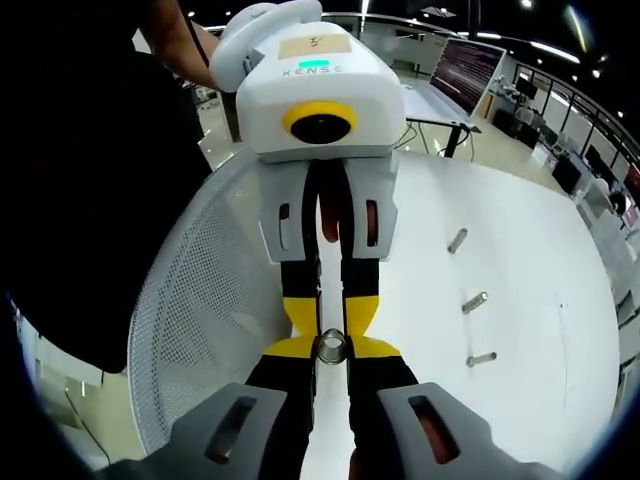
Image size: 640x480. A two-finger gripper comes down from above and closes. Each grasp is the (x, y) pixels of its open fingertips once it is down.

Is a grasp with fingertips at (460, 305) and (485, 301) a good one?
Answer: Yes

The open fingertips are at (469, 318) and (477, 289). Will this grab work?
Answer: Yes

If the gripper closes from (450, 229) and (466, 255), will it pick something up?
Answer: Yes

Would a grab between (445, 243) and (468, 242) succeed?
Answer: Yes

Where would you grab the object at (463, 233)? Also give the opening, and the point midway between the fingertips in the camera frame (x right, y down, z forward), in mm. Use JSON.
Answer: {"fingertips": [[449, 231], [465, 253]], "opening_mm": 49, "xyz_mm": [220, -4, 314]}

